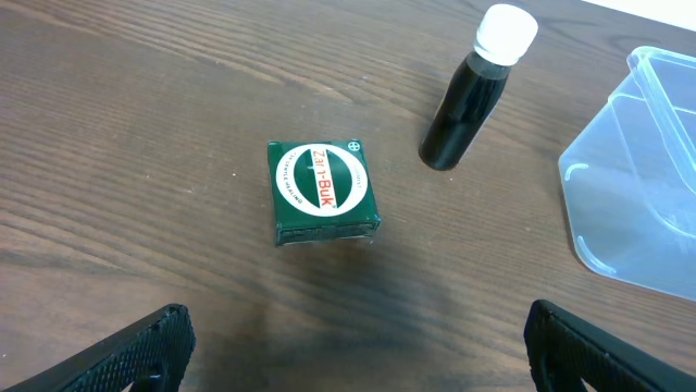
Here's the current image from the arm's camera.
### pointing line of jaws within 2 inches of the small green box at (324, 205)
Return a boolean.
true

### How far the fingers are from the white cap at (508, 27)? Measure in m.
0.184

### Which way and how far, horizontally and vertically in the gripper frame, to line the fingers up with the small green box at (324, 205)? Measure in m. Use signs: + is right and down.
-0.014, 0.023

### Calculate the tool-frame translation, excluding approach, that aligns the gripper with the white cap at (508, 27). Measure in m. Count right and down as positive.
0.088, -0.071

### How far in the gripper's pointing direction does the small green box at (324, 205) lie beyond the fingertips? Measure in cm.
11.3

